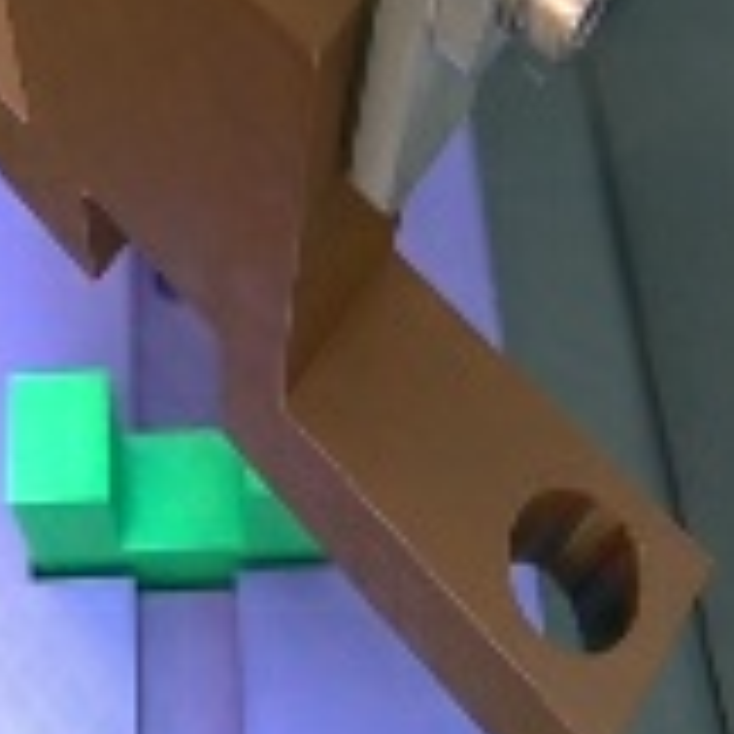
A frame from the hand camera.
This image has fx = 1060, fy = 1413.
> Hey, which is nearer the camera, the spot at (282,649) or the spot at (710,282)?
The spot at (282,649).
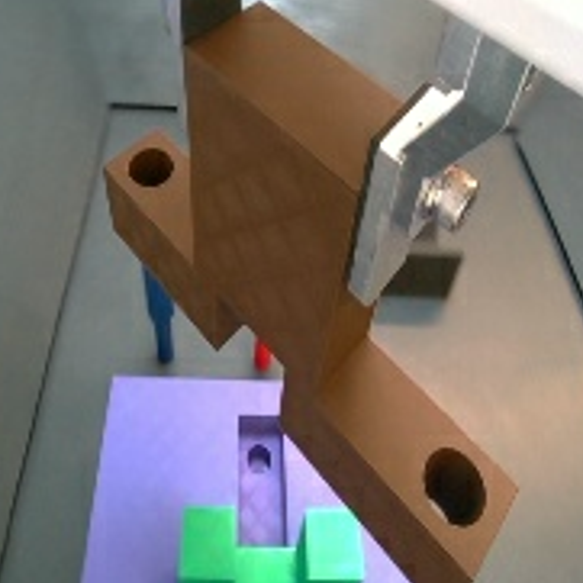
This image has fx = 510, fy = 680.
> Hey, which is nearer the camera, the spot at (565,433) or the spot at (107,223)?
The spot at (565,433).
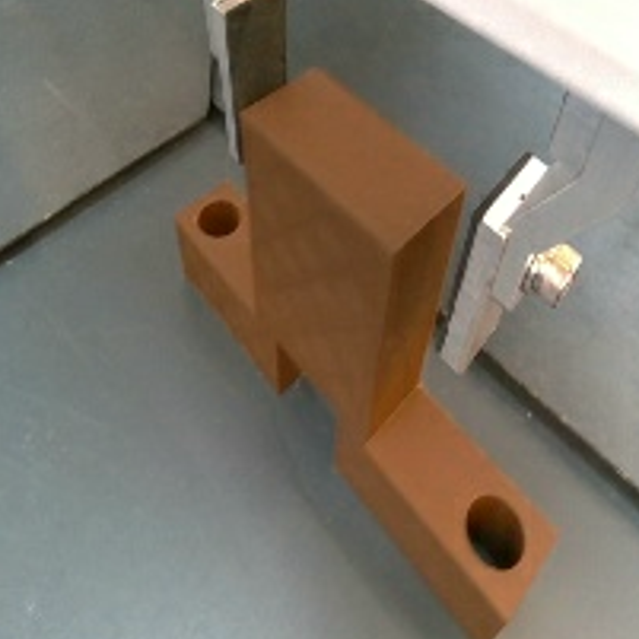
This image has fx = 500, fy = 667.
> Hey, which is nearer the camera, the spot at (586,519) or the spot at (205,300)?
The spot at (586,519).
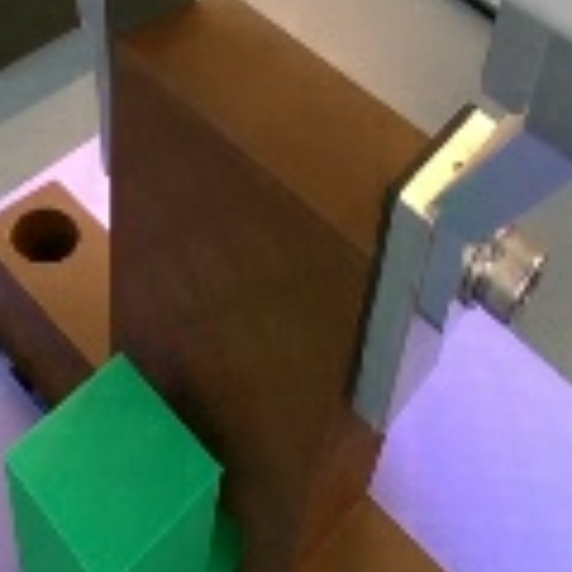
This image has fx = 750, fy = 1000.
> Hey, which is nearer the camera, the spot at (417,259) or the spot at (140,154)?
The spot at (417,259).
